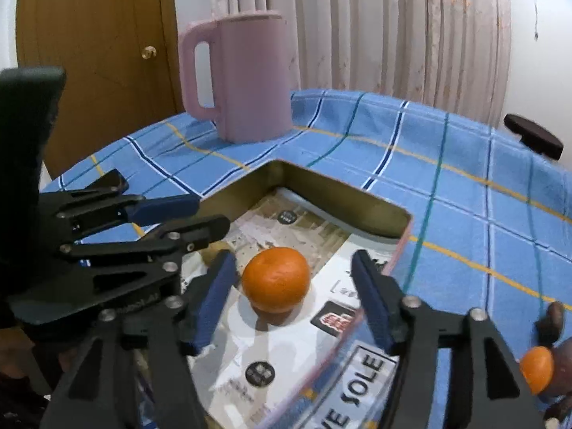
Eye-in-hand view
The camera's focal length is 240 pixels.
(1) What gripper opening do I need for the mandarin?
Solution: Around 0.042 m
